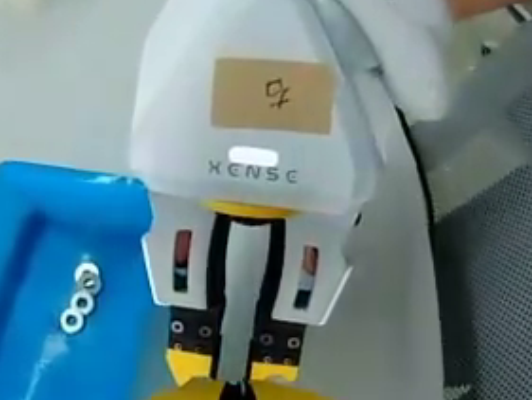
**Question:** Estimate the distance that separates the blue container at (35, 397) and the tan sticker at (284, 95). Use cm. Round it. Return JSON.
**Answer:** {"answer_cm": 22}

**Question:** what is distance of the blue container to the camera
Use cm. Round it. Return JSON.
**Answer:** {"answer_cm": 19}

